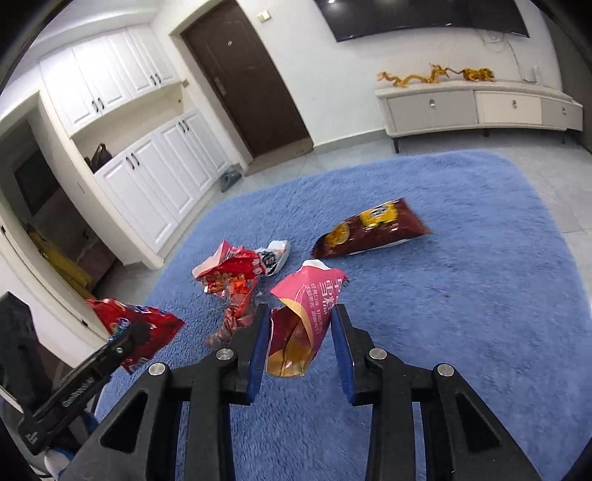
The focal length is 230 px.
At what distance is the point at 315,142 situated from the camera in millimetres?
1722

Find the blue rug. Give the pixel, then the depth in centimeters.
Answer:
(462, 296), 13.8 centimeters

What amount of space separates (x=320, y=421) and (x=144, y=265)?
87.52 inches

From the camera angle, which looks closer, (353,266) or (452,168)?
(353,266)

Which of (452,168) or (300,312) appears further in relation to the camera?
(452,168)

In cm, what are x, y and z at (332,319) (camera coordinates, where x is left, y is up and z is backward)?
(-1.6, -3.5, -11.4)

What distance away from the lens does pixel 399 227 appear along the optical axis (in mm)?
181

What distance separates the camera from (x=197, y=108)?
6.494 ft

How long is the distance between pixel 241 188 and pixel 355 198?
1.92 meters

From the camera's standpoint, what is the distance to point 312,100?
1.44m

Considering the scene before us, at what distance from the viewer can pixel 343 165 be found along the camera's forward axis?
1.46 meters

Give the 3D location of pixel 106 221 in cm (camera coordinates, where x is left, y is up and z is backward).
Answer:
(156.9, 24.9, -133.1)

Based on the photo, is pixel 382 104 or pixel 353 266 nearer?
pixel 353 266

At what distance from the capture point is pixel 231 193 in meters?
2.04

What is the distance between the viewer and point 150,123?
170.4 cm

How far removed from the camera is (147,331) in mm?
150

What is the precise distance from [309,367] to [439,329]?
99mm

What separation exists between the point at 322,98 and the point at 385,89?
494 millimetres
